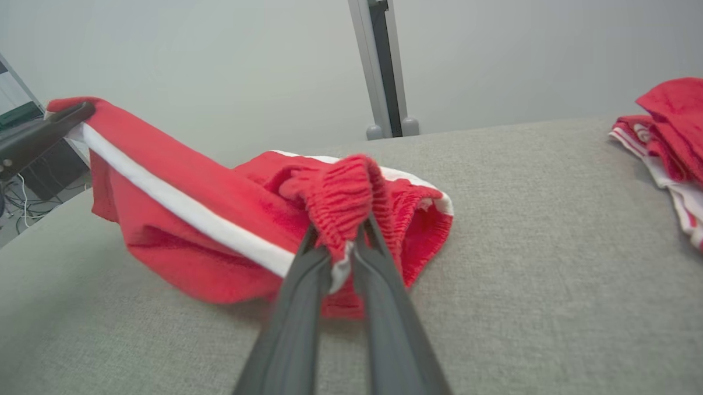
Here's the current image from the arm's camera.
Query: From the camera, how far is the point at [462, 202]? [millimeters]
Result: 227 millimeters.
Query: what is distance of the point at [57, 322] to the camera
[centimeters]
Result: 21.7 centimeters.
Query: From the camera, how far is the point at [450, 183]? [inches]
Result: 9.9 inches.
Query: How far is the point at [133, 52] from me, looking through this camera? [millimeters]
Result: 727 millimeters.
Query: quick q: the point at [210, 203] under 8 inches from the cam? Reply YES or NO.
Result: YES.
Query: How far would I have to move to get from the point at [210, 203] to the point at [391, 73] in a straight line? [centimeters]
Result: 62.5 centimeters.
